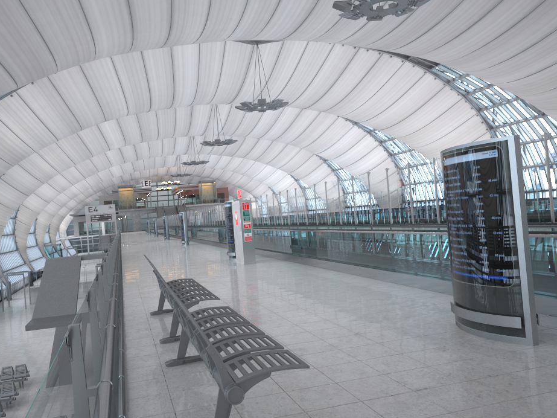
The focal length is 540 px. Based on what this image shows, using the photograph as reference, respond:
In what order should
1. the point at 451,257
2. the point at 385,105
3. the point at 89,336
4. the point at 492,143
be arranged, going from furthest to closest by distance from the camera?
the point at 385,105
the point at 451,257
the point at 492,143
the point at 89,336

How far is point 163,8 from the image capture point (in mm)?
25393

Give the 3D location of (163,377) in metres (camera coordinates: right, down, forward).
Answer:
(-1.01, 1.48, 4.72)

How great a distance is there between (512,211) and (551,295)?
5.77 feet

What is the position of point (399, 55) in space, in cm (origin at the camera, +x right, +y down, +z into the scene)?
(984, -1241, 4336)

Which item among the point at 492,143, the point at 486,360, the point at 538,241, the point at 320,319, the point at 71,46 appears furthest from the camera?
the point at 71,46

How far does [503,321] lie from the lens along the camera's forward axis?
4.93m

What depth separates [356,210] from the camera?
14.3 m

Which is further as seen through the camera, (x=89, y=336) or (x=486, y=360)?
(x=486, y=360)

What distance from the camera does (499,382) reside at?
12.9ft

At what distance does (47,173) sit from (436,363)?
6089cm

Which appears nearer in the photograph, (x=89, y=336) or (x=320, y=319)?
(x=89, y=336)

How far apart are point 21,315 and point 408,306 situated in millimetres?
41806

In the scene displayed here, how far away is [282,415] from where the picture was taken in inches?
142

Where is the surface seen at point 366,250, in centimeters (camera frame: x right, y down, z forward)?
(171, 81, 1041)

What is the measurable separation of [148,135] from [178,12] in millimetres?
37131

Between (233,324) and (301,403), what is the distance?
36.5 inches

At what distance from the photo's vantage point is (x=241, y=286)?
34.5 ft

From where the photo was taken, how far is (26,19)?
22.5 m

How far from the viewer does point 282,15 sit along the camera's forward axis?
94.3ft

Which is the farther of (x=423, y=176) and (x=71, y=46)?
(x=71, y=46)

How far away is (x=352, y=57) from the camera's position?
142 ft

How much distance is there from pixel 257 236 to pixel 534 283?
42.1 feet
